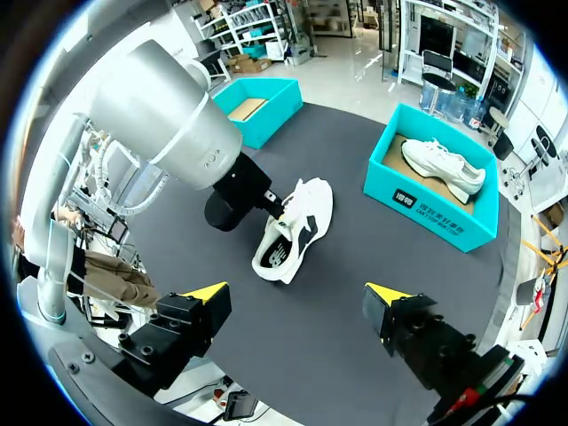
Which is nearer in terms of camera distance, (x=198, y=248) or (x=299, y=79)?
(x=198, y=248)

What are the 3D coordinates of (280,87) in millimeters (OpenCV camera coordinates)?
(-73, -560, 654)

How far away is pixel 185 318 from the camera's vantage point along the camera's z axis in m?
0.062

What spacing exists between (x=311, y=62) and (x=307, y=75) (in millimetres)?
647

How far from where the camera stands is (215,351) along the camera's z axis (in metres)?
0.403

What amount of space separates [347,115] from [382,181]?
0.386 m

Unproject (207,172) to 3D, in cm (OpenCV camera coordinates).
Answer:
(-9.8, -4.9, 18.0)

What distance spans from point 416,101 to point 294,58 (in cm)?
215.5

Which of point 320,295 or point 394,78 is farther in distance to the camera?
point 394,78

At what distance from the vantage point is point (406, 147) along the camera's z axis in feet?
1.518

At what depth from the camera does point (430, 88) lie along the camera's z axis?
1.253 metres

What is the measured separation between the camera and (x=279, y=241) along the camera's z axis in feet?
1.471

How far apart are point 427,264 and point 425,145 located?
345mm

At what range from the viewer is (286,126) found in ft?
2.179

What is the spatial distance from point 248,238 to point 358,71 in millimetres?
3005

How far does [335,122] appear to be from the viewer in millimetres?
626

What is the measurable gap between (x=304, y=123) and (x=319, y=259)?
50.5 cm

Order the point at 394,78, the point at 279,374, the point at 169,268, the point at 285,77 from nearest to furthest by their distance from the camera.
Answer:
the point at 279,374
the point at 169,268
the point at 394,78
the point at 285,77

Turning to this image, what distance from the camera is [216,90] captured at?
2.684 meters

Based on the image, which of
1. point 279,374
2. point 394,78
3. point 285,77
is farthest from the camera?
point 285,77

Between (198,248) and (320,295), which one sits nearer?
(320,295)

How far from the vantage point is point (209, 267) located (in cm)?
50.5

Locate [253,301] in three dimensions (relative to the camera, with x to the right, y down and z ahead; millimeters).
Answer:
(-117, 217, 445)
